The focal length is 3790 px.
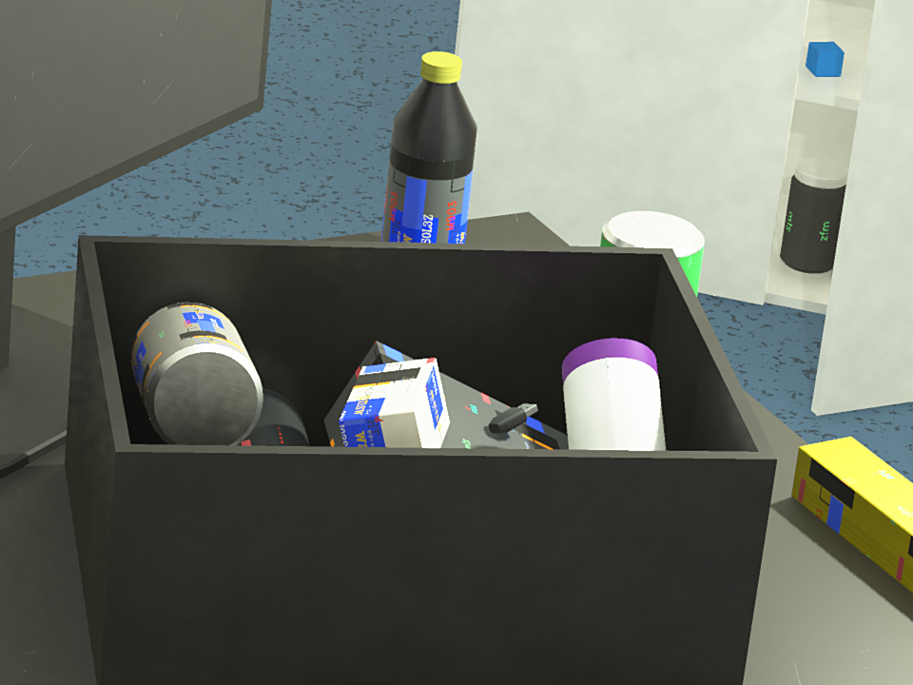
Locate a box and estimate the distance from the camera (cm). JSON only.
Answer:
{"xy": [396, 407], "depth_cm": 229.7}

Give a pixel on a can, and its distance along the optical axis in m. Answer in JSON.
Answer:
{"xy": [196, 377], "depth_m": 2.392}

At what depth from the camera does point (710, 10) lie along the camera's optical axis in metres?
4.457

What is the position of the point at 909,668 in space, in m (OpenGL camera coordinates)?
(0.289, -0.208, -2.419)

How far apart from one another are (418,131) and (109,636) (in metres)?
0.663

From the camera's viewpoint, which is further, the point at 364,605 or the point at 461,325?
the point at 461,325

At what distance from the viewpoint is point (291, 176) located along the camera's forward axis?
4.808 m

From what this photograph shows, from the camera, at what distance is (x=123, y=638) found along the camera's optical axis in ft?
7.454

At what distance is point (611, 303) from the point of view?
255.4cm

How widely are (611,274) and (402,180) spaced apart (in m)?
0.333

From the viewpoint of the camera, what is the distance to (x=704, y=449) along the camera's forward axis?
242.5 centimetres

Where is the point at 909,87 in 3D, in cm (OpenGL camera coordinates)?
(50.1, 28.2, -418.7)

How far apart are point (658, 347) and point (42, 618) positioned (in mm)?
466

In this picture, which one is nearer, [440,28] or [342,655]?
[342,655]

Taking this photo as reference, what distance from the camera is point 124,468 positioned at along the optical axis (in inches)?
87.41

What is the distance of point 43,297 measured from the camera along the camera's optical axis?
109.43 inches

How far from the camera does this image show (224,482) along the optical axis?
2235 mm

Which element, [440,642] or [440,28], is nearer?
[440,642]

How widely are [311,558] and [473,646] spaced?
12.1cm
